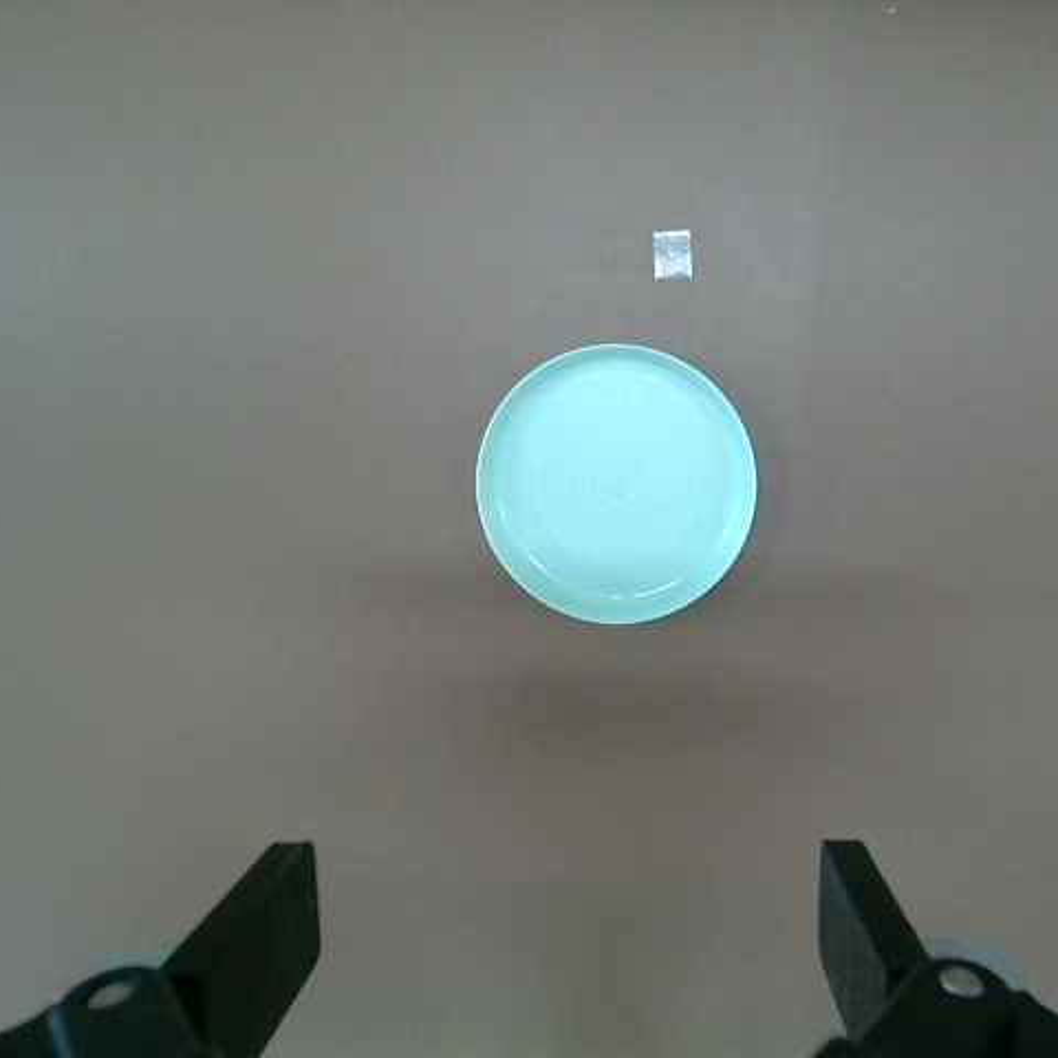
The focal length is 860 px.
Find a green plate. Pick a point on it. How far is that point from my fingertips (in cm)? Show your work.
Where the fingertips would meet: pixel (570, 861), depth ≈ 16.4 cm
Green plate: pixel (613, 472), depth ≈ 56.9 cm
Forward = object depth - fingertip depth = 56.9 - 16.4 = 40.5 cm
Right of the fingertips ≈ 0.4 cm
Down from the fingertips ≈ -10.6 cm
Straight-line distance = √(forward² + right² + down²) = √(40.5² + 0.4² + (-10.6)²) = 41.9 cm
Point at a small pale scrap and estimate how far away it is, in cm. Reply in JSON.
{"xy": [668, 243], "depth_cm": 54.5}
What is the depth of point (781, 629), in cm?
58.4
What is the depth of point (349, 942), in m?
0.643
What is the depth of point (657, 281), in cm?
55.0
